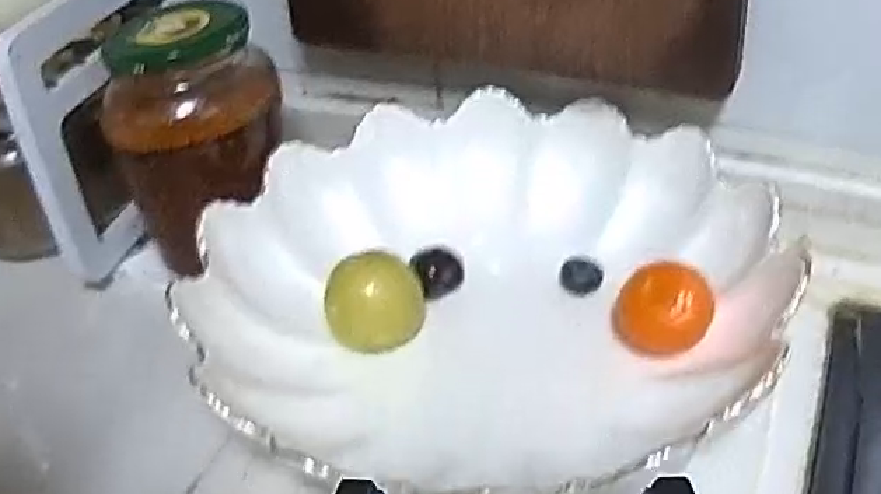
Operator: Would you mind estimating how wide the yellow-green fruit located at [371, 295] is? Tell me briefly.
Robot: About 0.047 m, judging by the image.
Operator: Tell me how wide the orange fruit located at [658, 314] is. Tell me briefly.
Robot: roughly 0.047 m
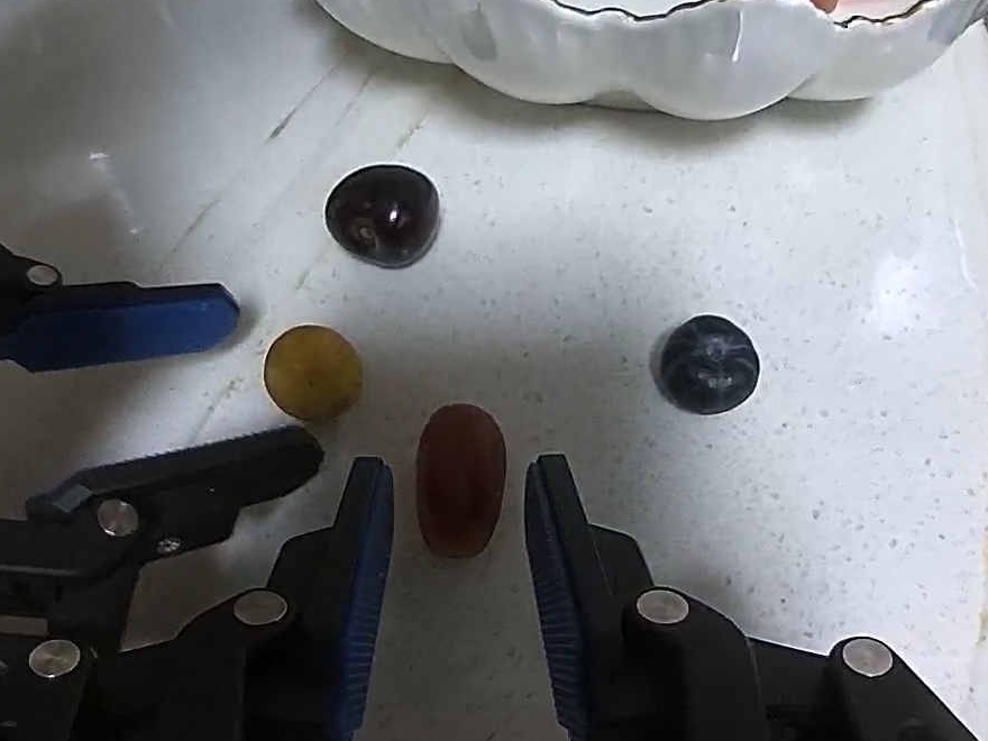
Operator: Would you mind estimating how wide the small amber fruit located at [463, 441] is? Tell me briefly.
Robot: About 0.017 m, judging by the image.
